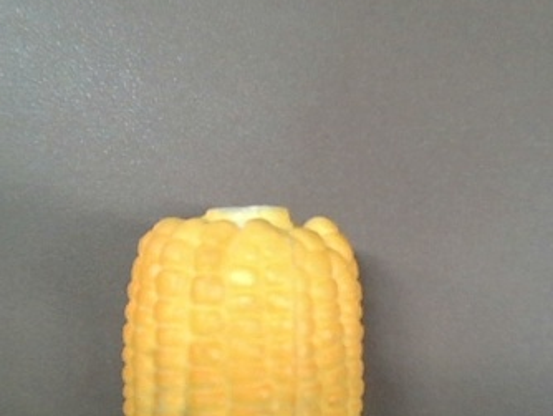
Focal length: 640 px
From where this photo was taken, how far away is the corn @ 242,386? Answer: 11.9cm.
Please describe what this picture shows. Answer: The picture shows a yellow corn cob, partly cut off by the bottom edge of the frame, against a plain grey surface.
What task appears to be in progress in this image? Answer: The camera appears to be viewing an item on a plain surface, possibly in preparation for picking it up.
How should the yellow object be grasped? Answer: Gently, around its sides.
